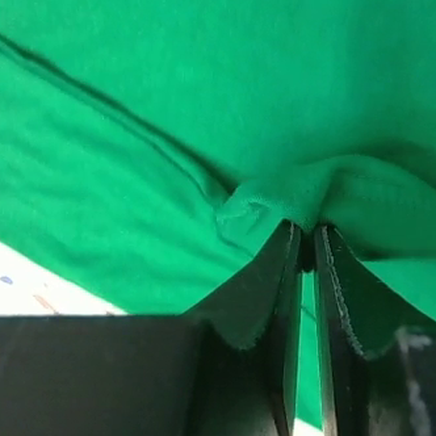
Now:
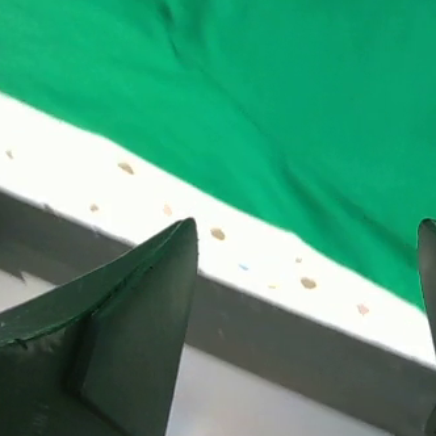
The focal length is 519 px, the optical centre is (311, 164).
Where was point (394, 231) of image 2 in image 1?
out of view
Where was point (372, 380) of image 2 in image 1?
out of view
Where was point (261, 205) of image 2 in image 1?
out of view
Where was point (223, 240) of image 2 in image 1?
out of view
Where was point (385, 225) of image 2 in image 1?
out of view
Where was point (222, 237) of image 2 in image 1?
out of view
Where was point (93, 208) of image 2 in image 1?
out of view
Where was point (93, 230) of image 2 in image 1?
out of view
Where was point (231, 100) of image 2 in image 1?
out of view
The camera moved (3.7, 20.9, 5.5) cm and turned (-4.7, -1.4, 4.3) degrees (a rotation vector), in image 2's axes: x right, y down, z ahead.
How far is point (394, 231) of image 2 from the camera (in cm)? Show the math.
In image 1: out of view, so can't triangulate
Depth ~ 29.4 cm
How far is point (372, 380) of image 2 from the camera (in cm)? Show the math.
In image 1: out of view, so can't triangulate
Depth ~ 39.2 cm
